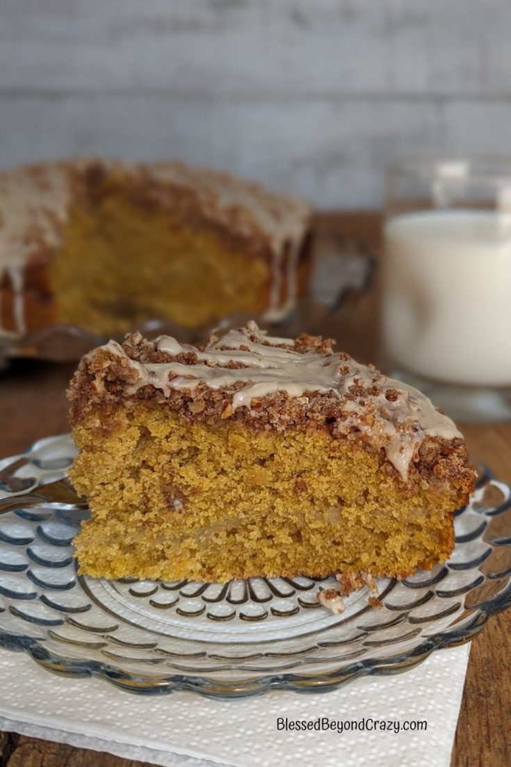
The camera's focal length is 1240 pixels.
So how far away from us is the slice of cake at pixel (259, 463) in this picture (cm)?

34.6

The slice of cake at pixel (259, 463), length end to end (cm)?

11.0

